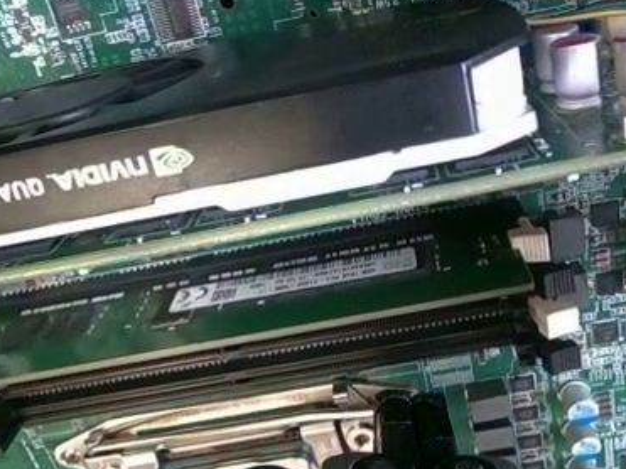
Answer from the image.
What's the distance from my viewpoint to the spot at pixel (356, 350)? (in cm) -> 16.7 cm
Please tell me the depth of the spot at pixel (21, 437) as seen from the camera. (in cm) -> 19.1 cm
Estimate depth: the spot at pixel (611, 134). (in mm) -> 73 mm
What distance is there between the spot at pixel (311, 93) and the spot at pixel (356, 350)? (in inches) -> 4.2 in
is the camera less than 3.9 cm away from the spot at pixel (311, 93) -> no
